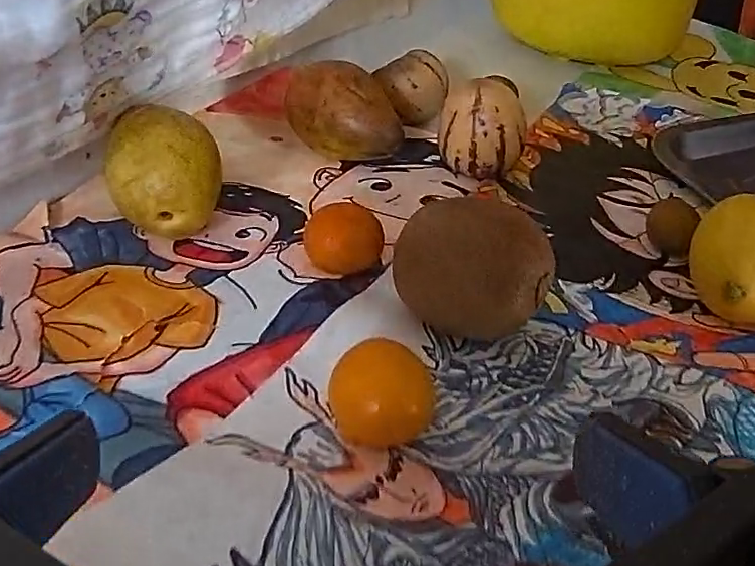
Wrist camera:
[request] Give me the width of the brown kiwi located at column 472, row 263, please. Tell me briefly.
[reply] The estimated width of the brown kiwi located at column 472, row 263 is 0.059 m.
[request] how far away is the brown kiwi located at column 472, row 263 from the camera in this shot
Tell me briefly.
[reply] The brown kiwi located at column 472, row 263 is at a depth of 0.267 m.
